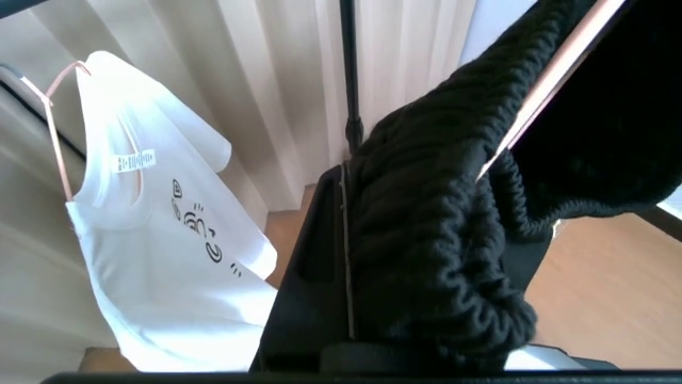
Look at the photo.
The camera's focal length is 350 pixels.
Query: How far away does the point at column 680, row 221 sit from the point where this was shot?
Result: ~1.22 m
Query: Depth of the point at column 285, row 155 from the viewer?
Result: ~1.22 m
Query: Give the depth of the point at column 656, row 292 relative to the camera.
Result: ~1.19 m
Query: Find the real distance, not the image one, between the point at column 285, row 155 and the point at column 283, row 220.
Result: ~0.36 m
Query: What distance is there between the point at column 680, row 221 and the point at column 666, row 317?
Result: ~0.34 m
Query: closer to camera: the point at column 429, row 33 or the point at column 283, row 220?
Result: the point at column 429, row 33
